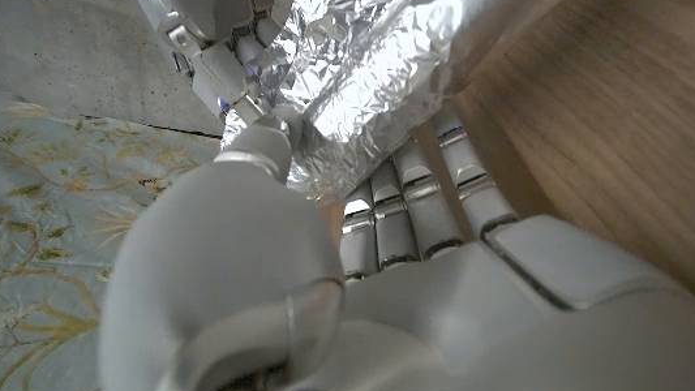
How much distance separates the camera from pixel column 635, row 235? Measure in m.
0.126 meters

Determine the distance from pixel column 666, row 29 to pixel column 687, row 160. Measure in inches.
2.3 inches

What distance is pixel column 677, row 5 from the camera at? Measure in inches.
4.9 inches

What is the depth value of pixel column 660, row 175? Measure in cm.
12.1 centimeters

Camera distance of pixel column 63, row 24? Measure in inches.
29.7 inches

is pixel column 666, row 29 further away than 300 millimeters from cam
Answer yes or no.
no

